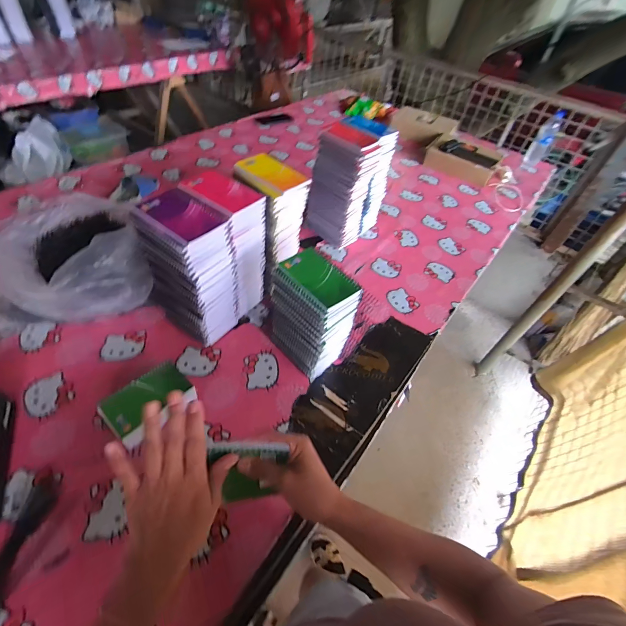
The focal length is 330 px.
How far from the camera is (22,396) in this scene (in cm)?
60.2

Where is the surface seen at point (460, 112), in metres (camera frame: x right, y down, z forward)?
(0.785, -1.068, 1.750)

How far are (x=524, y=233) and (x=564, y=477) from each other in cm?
129.7

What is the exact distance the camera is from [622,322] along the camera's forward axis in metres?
1.494

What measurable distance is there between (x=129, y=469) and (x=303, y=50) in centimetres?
234.4

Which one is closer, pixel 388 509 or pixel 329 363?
pixel 329 363

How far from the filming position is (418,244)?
1060 millimetres

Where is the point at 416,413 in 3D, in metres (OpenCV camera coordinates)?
(0.497, 0.482, 1.582)

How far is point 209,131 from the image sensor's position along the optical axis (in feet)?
4.857

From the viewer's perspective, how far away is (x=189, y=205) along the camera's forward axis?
55.2 cm

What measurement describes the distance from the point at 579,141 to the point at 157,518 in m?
2.196

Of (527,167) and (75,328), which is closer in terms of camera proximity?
(75,328)

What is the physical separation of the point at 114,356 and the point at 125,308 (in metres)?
0.110

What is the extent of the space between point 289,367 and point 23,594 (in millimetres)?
498

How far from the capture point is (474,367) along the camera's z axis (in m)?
1.938

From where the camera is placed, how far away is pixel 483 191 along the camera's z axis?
1299mm

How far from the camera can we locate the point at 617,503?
87.4 cm

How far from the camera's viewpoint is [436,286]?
918 mm

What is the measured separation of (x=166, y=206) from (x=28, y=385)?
17.16 inches

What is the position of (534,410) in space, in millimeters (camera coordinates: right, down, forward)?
(1203, 529, 1783)

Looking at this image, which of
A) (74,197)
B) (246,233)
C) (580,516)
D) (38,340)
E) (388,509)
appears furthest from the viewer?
(388,509)

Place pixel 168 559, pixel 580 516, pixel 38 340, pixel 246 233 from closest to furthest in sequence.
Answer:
pixel 168 559 → pixel 246 233 → pixel 38 340 → pixel 580 516

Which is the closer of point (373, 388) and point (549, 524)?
point (373, 388)
